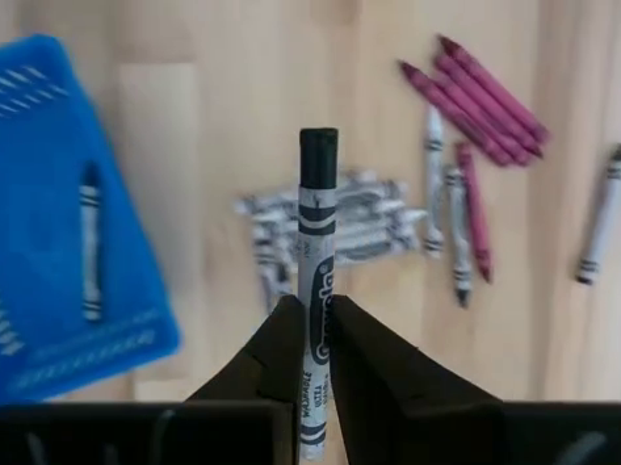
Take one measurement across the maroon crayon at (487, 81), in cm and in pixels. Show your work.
Actual span ≈ 9.2 cm
Edges: (440, 36), (547, 138)
Span in pixels = √((547 − 440)² + (138 − 36)²) = 148 px
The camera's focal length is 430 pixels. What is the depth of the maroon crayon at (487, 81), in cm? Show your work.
Distance = focal length × actual span / span in pixels = 430 × 9.2 / 148 = 26.7 cm
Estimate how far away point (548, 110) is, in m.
0.262
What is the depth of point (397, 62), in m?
0.248
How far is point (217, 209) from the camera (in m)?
0.252
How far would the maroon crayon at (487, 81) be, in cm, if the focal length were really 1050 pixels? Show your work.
Distance = focal length × actual span / span in pixels = 1050 × 9.2 / 148 = 65.3 cm
